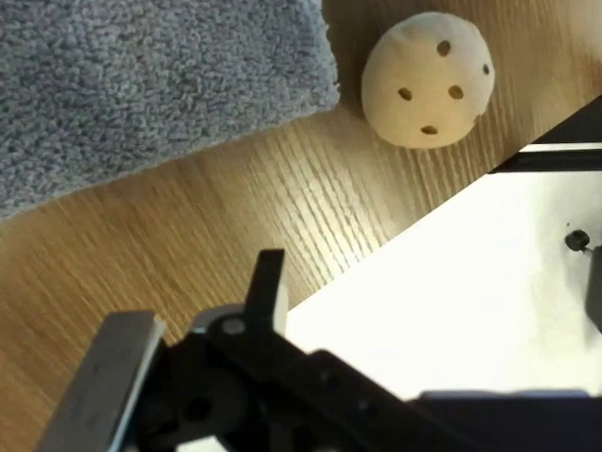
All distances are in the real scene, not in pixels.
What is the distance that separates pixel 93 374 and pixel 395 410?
5.4 centimetres

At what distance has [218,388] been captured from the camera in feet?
0.371

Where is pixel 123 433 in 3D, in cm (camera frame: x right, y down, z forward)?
(-2.7, 3.1, 8.9)

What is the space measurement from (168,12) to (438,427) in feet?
0.440

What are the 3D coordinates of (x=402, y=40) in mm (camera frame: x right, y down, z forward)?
(36, -66, 195)

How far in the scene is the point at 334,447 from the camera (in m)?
0.082

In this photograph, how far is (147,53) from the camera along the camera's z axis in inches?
6.38

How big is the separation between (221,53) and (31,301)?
0.364ft

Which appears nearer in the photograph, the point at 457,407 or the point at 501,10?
the point at 457,407

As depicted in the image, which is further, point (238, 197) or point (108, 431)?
point (238, 197)

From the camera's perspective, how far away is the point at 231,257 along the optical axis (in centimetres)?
23.4

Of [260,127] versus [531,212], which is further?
[531,212]

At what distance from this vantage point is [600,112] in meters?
0.288

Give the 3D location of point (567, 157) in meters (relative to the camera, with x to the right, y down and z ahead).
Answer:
(0.128, -0.033, 0.260)

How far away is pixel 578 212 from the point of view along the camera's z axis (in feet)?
4.831

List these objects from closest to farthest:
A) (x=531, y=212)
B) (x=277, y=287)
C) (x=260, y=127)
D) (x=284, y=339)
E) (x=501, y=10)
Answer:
(x=284, y=339)
(x=277, y=287)
(x=260, y=127)
(x=501, y=10)
(x=531, y=212)

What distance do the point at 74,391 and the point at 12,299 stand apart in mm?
120

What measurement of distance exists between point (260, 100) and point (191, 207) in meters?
0.055

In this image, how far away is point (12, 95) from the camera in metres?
0.155

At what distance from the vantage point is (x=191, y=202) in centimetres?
21.5

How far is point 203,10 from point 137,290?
4.34 inches

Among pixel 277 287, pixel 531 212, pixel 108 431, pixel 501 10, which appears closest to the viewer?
pixel 108 431

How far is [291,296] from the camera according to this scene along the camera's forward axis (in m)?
0.258
